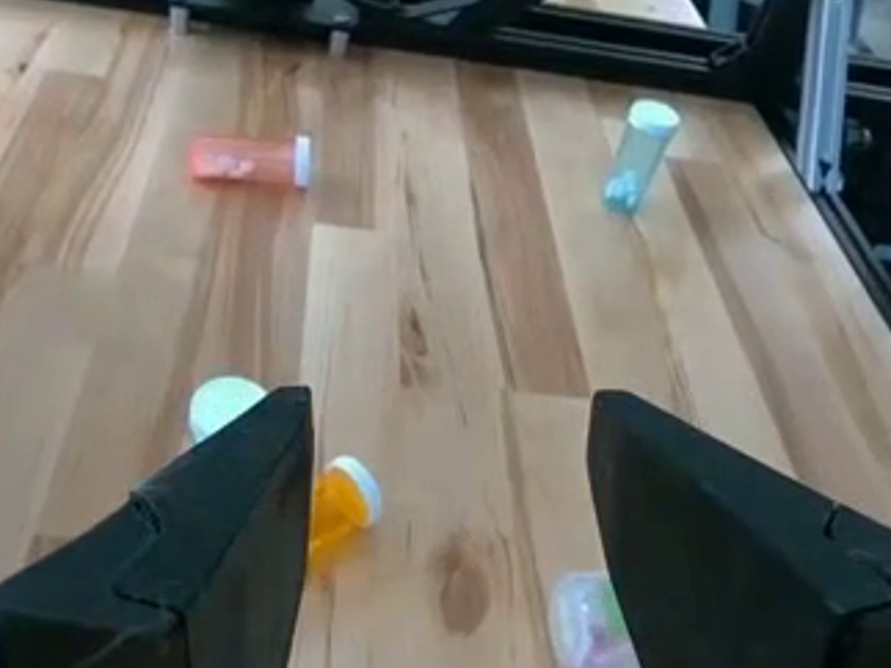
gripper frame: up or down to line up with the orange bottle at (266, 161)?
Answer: down
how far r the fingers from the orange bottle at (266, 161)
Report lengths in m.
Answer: 0.38 metres
